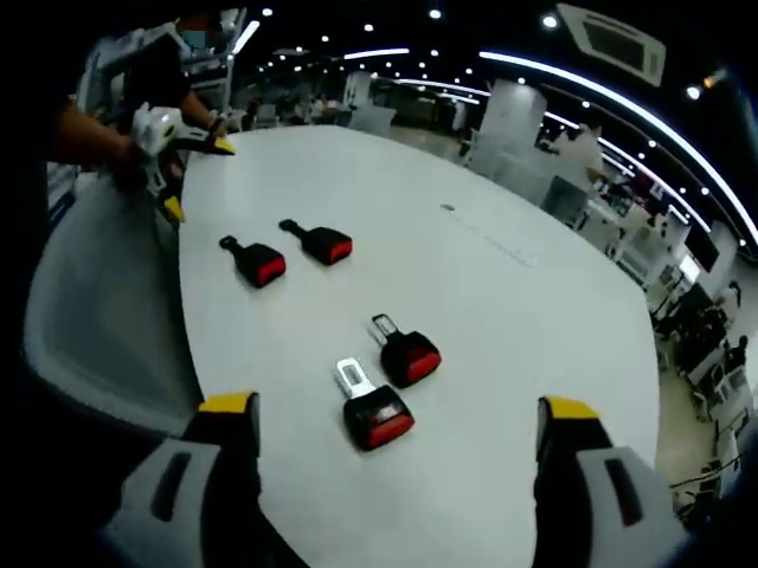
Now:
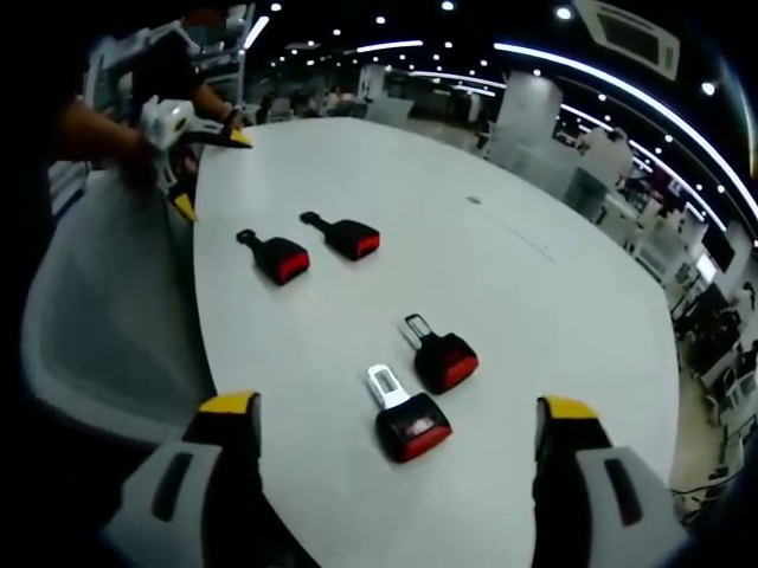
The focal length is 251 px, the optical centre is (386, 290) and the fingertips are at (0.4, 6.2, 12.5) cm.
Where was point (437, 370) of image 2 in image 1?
[401, 365]
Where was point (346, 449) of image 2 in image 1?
[316, 436]
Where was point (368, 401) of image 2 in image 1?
[337, 392]
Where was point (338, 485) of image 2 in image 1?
[308, 472]
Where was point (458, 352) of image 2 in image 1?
[422, 348]
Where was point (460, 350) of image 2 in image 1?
[423, 347]
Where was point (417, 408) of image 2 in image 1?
[381, 399]
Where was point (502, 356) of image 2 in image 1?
[471, 354]
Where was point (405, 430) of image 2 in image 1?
[369, 419]
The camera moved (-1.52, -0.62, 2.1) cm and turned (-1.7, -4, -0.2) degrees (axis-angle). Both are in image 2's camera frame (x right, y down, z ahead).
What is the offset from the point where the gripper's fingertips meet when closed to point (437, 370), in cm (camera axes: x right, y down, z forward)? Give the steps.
Match in image 1: (401, 365)
Lens distortion: too large to triangulate
Depth by eye ≈ 20.7 cm
Right of the camera ≈ 4.4 cm
Down from the camera ≈ 7.0 cm
From the fingertips = (right, down, depth) - fingertips = (4.4, 7.0, 20.7) - (0.4, 6.2, 12.5) = (4.0, 0.8, 8.2) cm
Would the fingertips close on that exact spot? no
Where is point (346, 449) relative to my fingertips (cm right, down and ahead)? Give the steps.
Match in image 1: (316, 436)
Lens distortion: significant, but it mostly cancels in the depth
Without the rotation = (316, 436) rotated by (1.7, 4, 0.2) degrees = (335, 424)
Shift in y = 424 - 449 = -25 px
Pixels from centre = 424 - 290 = 134 px
Depth = (focal length · move down - pixels from centre · move ahead) / shift = (251 · (-0.62) - 134 · 2.1) / (-25) = (-155.62 - 281.4) / (-25) = -437.02 / (-25) = 17.5 cm
Right of the camera ≈ -3.3 cm
Down from the camera ≈ 13.1 cm
From the fingertips = (right, down, depth) - fingertips = (-3.3, 13.1, 17.5) - (0.4, 6.2, 12.5) = (-3.7, 6.9, 5.0) cm
Would the fingertips close on that exact spot? no
